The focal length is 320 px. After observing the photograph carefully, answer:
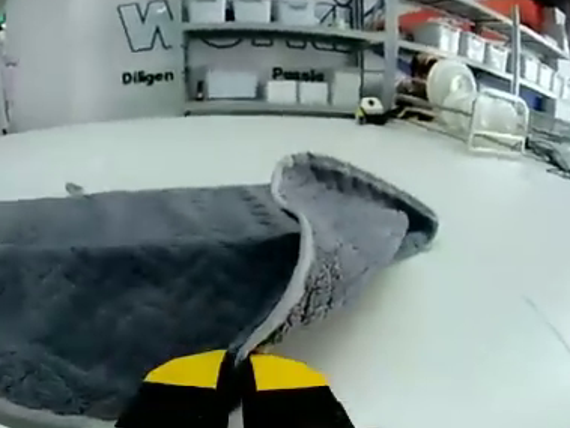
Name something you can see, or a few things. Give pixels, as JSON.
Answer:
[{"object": "towel", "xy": [60, 292]}]

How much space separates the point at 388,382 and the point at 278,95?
2.349 meters

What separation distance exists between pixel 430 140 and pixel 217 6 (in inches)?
72.08

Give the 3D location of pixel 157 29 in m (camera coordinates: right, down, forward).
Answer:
(-1.009, -1.567, 2.178)

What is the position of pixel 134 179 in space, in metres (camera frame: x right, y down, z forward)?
(-0.201, -0.047, 0.392)

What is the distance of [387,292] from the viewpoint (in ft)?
0.697

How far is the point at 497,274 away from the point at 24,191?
56.7cm

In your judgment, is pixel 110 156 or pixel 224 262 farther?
pixel 110 156

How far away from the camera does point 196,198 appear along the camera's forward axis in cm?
32.1

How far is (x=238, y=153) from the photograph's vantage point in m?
0.541

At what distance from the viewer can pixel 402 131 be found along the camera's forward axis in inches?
36.54

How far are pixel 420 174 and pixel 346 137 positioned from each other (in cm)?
29.8

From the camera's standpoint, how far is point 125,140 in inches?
25.10

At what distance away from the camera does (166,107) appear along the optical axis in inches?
96.96

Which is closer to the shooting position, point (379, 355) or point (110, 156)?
point (379, 355)

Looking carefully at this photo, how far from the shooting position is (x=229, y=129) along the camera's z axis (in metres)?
0.764

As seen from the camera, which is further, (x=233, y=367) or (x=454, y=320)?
(x=454, y=320)

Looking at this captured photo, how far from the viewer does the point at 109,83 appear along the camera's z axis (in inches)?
87.78
